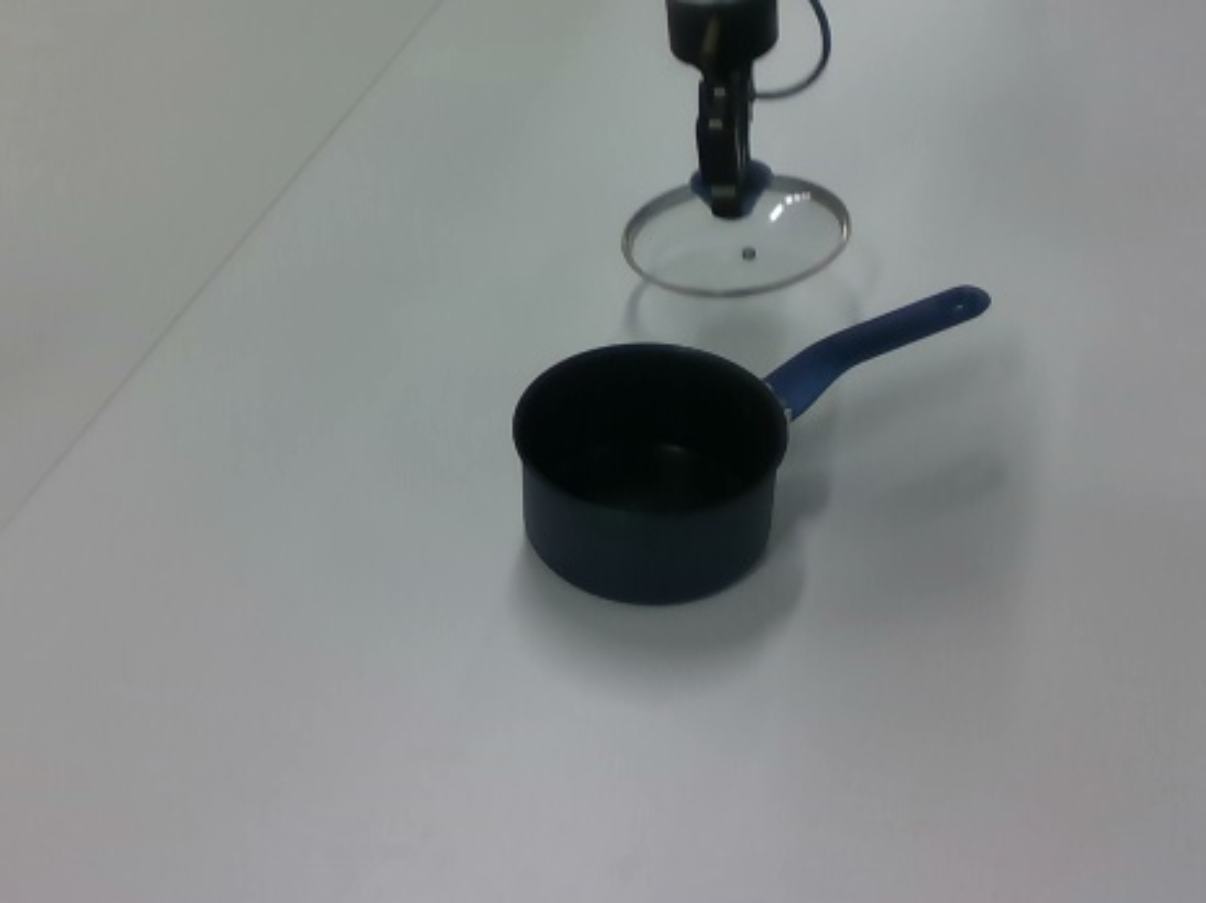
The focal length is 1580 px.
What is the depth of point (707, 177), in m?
1.100
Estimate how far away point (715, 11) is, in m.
1.066
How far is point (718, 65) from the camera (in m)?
1.066
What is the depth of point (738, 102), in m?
1.094
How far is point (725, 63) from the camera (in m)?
1.065
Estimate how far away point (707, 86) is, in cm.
107.9
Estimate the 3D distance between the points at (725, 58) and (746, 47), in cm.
1.5
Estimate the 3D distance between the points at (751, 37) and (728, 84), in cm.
3.6
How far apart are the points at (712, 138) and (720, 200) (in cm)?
7.4
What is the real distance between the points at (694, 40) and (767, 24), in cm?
4.9
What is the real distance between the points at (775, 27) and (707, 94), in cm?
6.3
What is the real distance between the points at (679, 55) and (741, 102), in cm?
5.7
